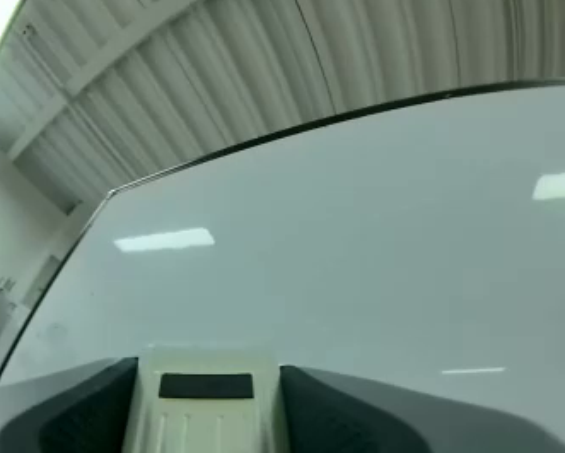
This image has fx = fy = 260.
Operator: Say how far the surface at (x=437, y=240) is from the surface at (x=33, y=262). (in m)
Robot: 3.0
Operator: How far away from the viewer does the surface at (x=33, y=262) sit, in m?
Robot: 1.8
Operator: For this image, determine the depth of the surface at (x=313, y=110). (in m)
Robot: 1.5
